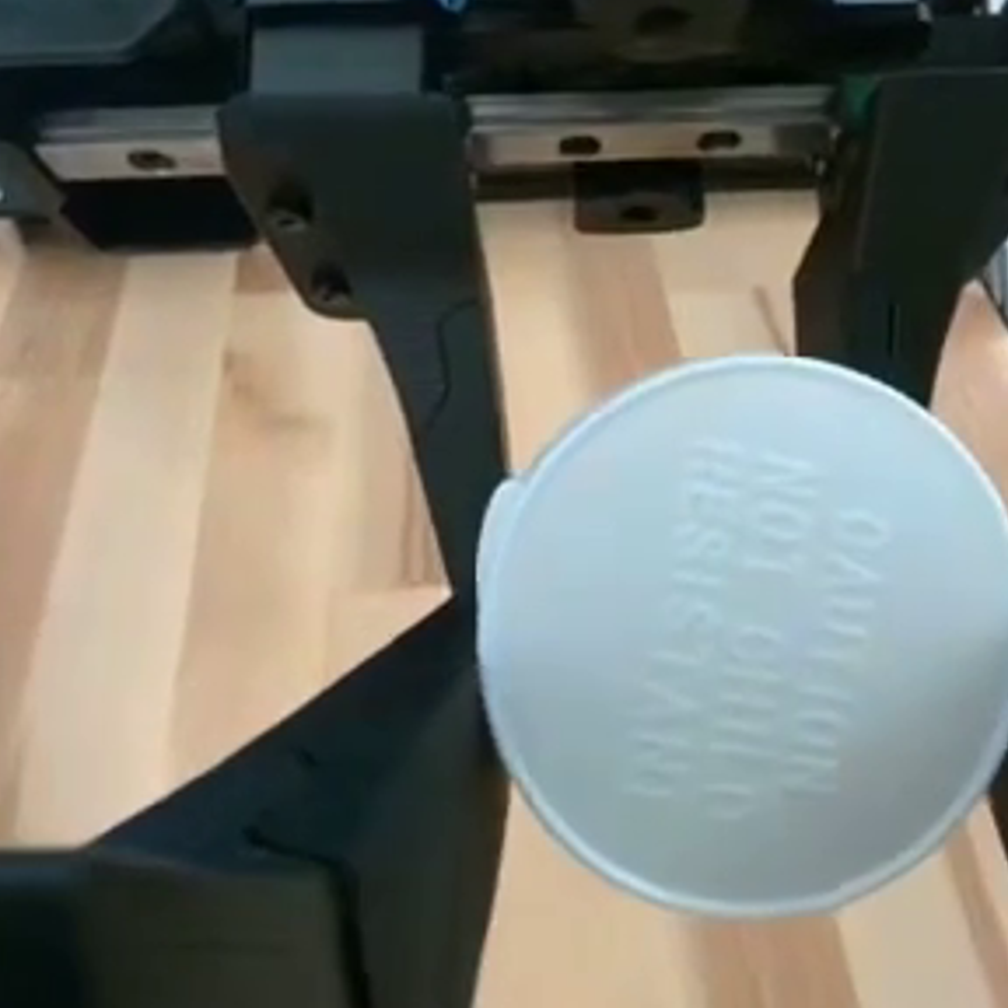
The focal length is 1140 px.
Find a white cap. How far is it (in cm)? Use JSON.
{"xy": [747, 638], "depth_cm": 9.1}
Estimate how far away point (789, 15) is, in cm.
15.6
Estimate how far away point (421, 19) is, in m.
0.149
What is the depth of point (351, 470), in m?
0.401
